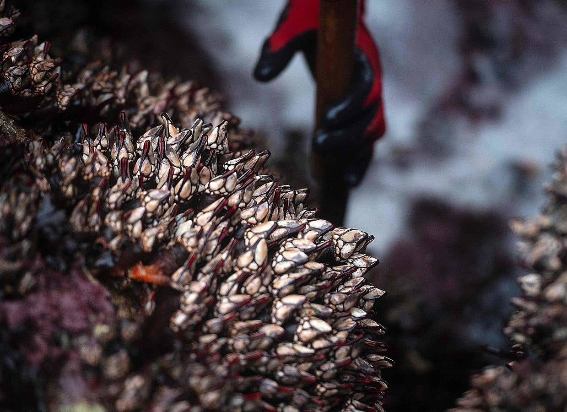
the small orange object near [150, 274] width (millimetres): 17
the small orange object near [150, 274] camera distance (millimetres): 625
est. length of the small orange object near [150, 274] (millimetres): 36
